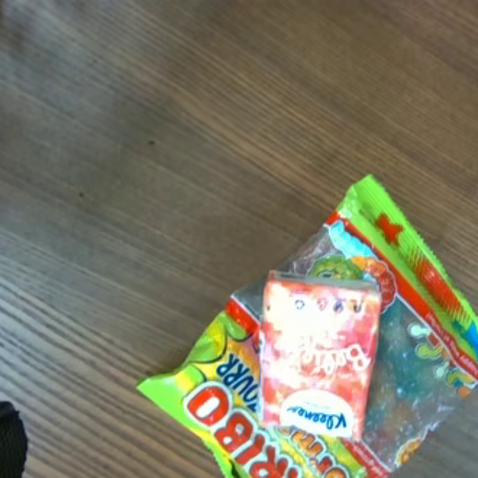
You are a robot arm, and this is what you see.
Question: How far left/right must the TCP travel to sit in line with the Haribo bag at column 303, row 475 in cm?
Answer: 2.3 centimeters to the right.

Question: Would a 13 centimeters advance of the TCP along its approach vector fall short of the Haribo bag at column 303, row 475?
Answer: No.

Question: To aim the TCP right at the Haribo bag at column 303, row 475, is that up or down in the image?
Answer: Down.

